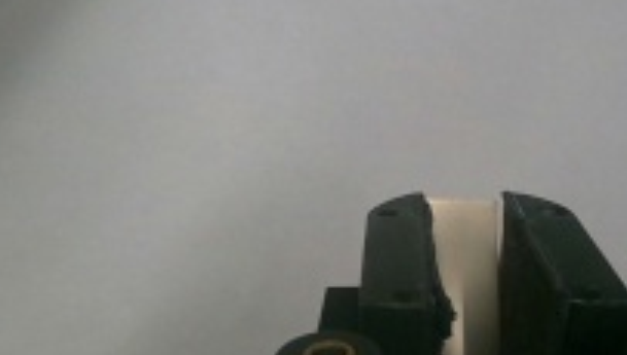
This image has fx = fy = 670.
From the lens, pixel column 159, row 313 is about 5.6 in away.
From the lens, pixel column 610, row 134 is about 6.7 in away.
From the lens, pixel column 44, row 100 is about 6.5 in away.
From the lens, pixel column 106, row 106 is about 6.5 in away.
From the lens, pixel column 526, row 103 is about 6.8 in away.
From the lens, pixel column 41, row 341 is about 5.5 in away.
